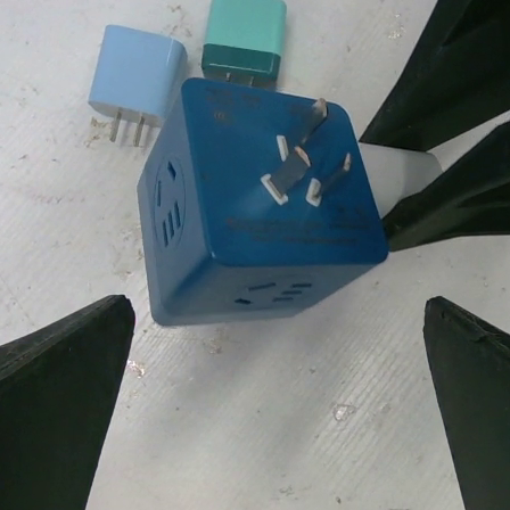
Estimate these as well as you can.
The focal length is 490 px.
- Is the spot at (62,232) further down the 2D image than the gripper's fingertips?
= no
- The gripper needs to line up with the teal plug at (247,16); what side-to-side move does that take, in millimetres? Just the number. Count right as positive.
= -21
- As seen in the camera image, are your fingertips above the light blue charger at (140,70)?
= no
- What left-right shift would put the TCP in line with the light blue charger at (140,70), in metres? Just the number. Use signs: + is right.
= -0.075
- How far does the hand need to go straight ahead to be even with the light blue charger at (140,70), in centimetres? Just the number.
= 14.8
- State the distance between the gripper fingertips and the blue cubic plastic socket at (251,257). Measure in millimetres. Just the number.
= 29
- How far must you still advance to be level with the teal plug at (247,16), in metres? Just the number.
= 0.176
